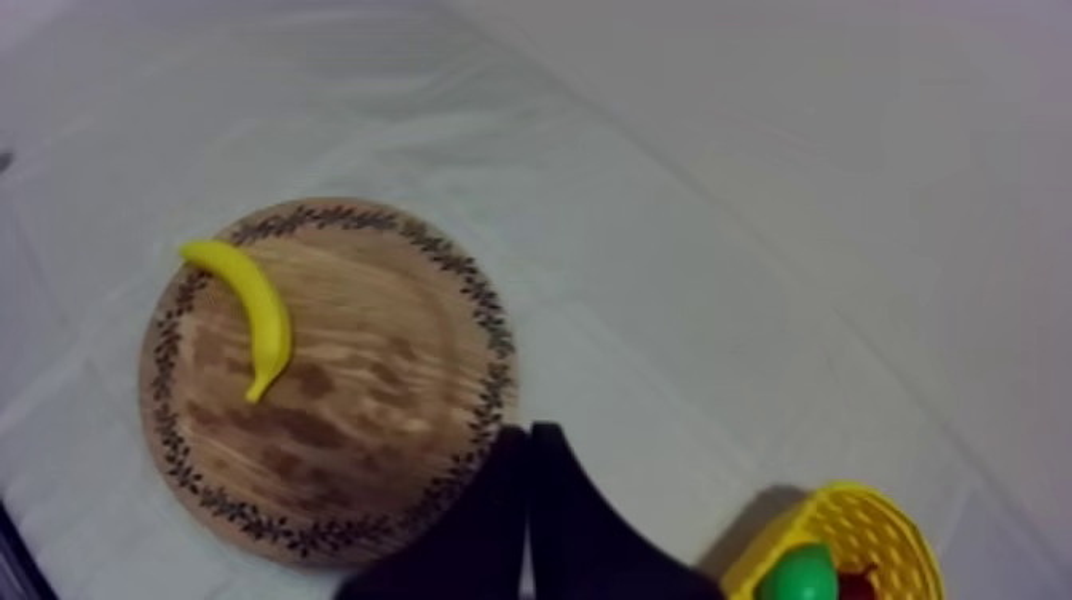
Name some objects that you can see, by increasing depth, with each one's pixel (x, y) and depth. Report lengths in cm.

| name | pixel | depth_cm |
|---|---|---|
| yellow basket | [862, 528] | 42.7 |
| yellow banana | [267, 313] | 43.0 |
| round wooden board | [398, 385] | 46.0 |

